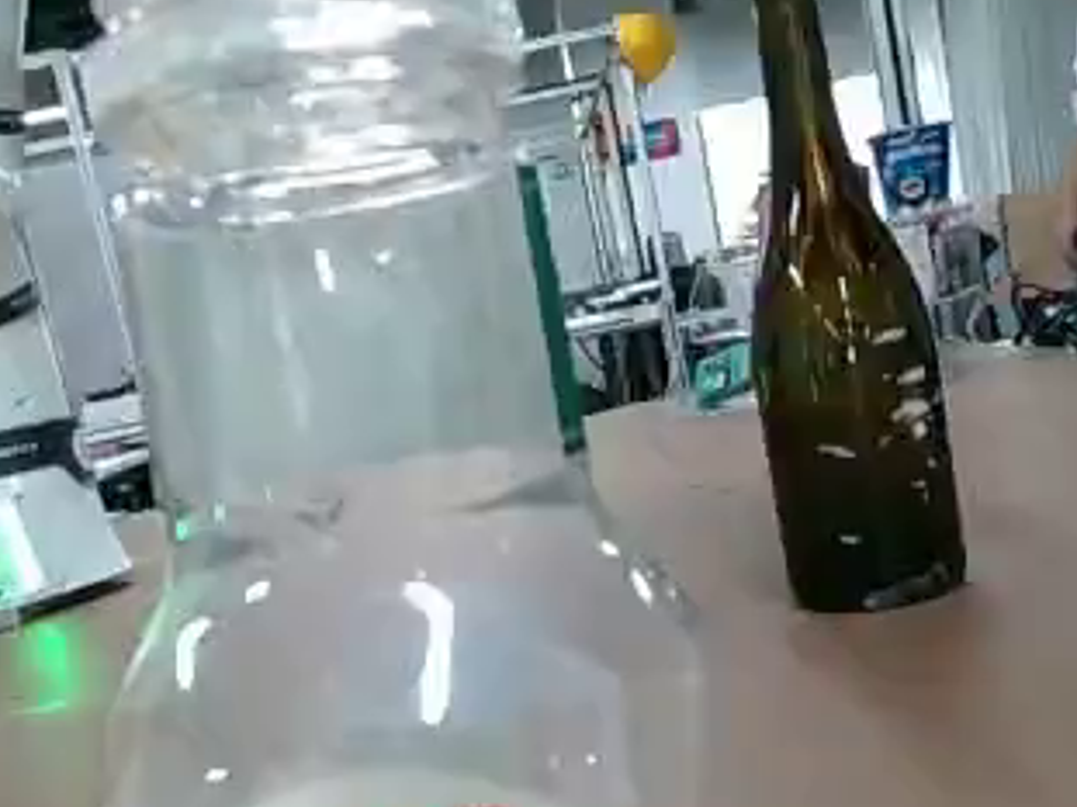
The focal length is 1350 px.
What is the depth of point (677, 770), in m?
0.117
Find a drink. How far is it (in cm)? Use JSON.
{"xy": [406, 729], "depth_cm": 10.7}
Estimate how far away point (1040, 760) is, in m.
0.423
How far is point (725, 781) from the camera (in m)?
0.460
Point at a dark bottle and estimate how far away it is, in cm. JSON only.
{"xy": [846, 337], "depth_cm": 60.2}
